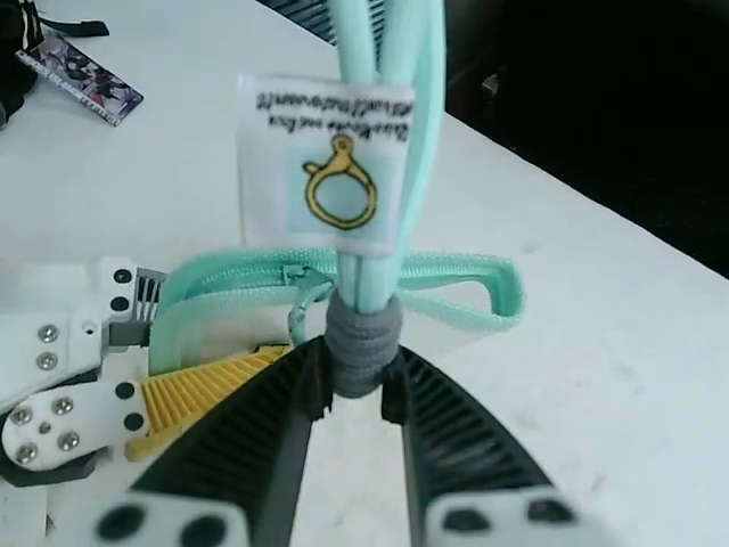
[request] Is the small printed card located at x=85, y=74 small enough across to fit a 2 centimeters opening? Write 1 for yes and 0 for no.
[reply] 0
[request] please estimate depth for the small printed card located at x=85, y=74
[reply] 46.4 centimeters
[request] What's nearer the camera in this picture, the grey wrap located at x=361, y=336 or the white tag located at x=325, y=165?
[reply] The white tag
